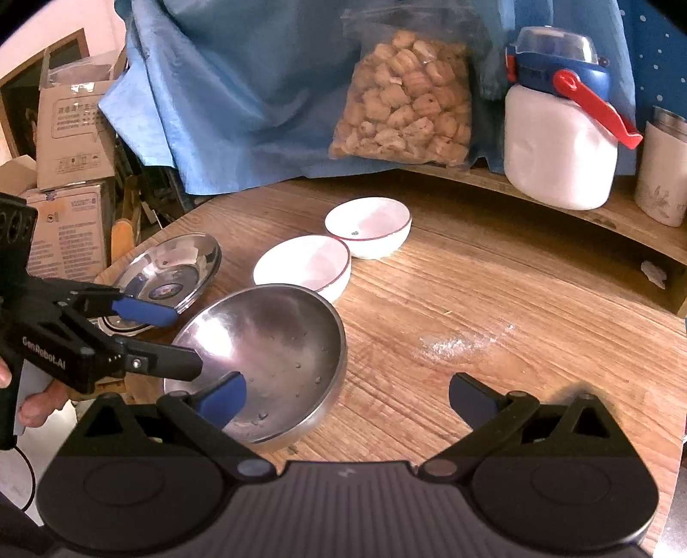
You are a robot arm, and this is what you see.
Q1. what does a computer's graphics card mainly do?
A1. renders images for the display

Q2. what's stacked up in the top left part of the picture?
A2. those are cardboard boxes.

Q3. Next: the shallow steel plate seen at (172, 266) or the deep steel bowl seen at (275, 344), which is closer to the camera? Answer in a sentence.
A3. Of the shallow steel plate seen at (172, 266) and the deep steel bowl seen at (275, 344), nearest the camera position is the deep steel bowl.

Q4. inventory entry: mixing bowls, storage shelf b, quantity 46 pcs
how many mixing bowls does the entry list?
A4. the entry lists 46 pcs.

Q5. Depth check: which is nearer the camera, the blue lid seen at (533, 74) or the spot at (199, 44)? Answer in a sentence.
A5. In the depth comparison of the blue lid seen at (533, 74) and the spot at (199, 44), the closer one is the blue lid seen at (533, 74).

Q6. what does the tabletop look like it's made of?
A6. wood, or a wood-look surface

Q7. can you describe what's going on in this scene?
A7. a gripper is held over a wooden surface with a couple of metal dishes and two small white bowls with red rims. behind them there's a blue cloth, a clear bag of round brownish pieces and a white jar on a shelf. another gripper and a hand show at the left, with cardboard boxes stacked further back.

